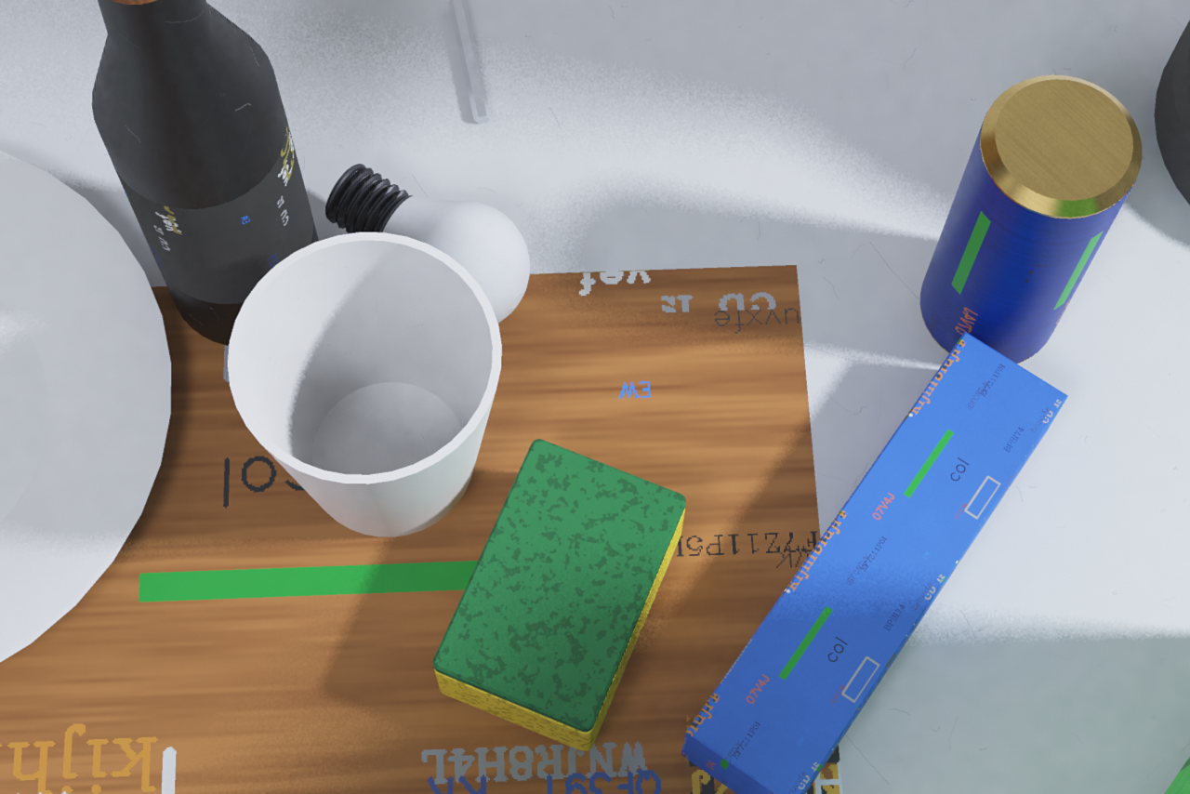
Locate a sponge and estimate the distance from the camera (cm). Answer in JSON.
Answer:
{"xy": [560, 594], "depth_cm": 69.8}

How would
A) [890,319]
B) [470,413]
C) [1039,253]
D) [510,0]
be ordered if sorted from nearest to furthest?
[1039,253]
[470,413]
[890,319]
[510,0]

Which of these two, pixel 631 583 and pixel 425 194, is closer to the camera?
pixel 631 583

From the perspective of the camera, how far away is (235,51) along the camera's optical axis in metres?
0.633

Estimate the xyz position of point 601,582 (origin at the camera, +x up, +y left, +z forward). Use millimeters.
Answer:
(-64, -2, 700)

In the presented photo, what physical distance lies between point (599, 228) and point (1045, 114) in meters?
0.199

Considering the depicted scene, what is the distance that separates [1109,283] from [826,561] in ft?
0.583

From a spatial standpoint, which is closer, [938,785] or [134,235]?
[938,785]

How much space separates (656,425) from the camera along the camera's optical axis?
0.763 metres

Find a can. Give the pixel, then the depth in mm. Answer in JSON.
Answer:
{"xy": [1029, 214], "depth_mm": 656}

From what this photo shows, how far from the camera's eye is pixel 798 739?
0.681m

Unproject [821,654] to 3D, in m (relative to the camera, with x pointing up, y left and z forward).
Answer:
(-0.088, -0.078, 0.692)

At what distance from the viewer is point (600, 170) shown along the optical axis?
0.804 metres

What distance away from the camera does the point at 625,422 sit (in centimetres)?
76.4

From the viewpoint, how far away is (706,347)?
775 millimetres

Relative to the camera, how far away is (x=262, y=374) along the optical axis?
0.694 m

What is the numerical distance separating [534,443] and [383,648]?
93mm

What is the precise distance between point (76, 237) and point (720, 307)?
24.9 cm

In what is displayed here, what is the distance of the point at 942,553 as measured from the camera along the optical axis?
0.706 meters
